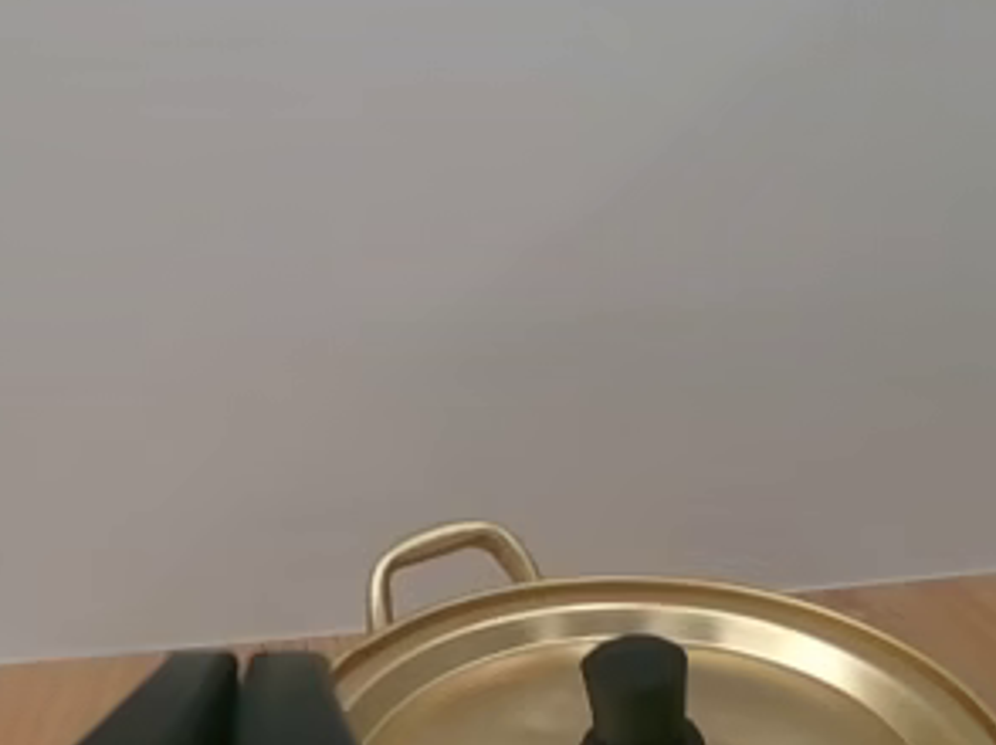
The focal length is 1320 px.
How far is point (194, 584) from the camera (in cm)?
50.2
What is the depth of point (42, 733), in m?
0.463
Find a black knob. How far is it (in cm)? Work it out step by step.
Pixel: (645, 743)
Edge pixels: (591, 709), (686, 709)
Apparent size = 686 - 591 = 95 px
Physical size ≈ 2.1 cm
Distance from the camera = focal length · physical size / apparent size = 1320 · 2.1 / 95 = 29.2 cm
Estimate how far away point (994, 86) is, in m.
0.451
